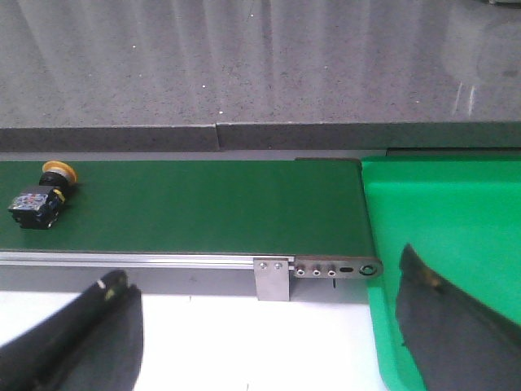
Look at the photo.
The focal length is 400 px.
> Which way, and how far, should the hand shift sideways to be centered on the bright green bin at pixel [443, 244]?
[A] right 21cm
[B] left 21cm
[A] right 21cm
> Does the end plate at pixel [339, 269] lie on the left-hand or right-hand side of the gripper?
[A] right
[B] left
[A] right
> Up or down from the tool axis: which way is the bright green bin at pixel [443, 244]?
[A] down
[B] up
[A] down
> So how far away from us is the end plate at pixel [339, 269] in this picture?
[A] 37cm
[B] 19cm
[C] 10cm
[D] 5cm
[A] 37cm
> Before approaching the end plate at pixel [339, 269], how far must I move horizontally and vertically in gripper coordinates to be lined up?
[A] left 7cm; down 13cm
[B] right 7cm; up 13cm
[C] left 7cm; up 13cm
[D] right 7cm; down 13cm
[D] right 7cm; down 13cm
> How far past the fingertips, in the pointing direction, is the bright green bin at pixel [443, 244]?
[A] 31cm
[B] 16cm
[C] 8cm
[A] 31cm
